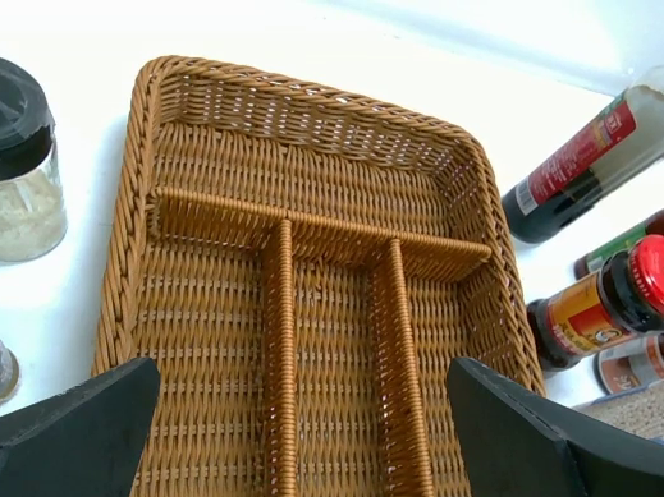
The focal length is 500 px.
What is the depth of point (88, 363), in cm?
31.3
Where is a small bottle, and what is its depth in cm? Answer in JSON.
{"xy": [651, 288], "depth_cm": 33.1}
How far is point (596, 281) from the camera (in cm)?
37.1
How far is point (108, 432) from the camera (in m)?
0.12
